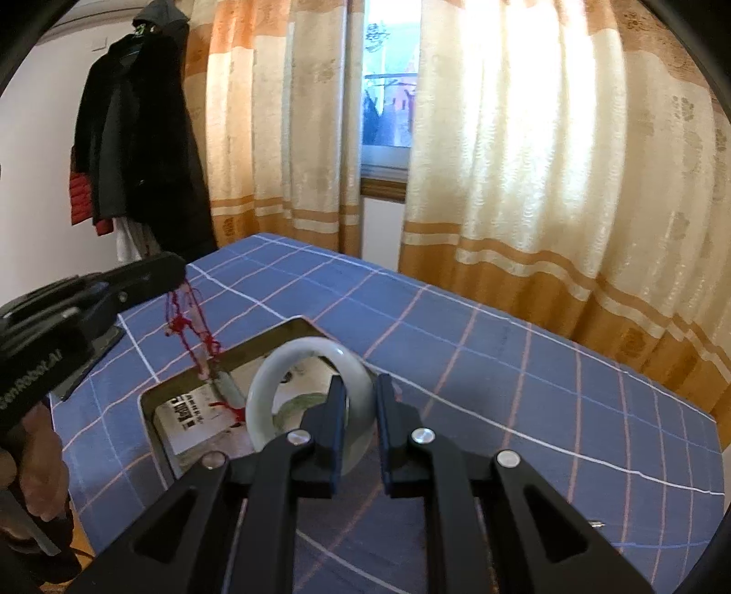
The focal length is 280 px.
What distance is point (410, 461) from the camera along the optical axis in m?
0.073

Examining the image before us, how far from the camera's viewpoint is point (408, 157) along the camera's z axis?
31.25 inches

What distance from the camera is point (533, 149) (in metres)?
0.460

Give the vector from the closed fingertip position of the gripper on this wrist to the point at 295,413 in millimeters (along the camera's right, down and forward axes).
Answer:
(-58, 58, 118)

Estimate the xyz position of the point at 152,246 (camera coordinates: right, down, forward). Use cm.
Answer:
(-91.6, -29.7, 98.5)

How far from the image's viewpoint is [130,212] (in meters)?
0.703

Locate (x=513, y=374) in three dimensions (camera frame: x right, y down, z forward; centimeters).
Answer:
(19.0, 7.5, 29.6)

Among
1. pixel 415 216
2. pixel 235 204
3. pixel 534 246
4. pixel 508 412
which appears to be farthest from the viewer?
pixel 235 204

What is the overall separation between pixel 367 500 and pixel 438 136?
0.735 m

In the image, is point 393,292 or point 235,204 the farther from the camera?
point 235,204

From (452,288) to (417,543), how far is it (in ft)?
2.152

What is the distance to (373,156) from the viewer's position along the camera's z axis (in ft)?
2.791

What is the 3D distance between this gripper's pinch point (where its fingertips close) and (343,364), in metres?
0.018

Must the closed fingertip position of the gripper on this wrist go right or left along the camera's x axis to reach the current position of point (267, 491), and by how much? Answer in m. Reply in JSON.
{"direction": "left", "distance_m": 0.023}

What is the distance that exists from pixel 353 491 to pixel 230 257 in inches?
19.33

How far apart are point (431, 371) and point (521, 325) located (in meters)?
0.182

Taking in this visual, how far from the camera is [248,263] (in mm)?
505

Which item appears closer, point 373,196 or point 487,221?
point 487,221

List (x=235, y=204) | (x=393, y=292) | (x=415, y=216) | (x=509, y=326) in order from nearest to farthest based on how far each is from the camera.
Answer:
(x=509, y=326), (x=393, y=292), (x=415, y=216), (x=235, y=204)

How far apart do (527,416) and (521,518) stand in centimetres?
25.8

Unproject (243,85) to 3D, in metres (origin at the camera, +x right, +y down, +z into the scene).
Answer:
(-0.431, -0.861, 0.737)

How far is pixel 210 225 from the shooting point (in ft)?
3.374

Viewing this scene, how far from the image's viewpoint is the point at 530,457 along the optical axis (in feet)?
0.676

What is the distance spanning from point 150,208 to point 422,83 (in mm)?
957

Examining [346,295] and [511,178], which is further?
[511,178]

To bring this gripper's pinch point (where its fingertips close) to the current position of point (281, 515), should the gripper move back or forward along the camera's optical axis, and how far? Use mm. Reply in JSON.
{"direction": "back", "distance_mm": 79}

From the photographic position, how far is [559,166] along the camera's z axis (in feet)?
1.525
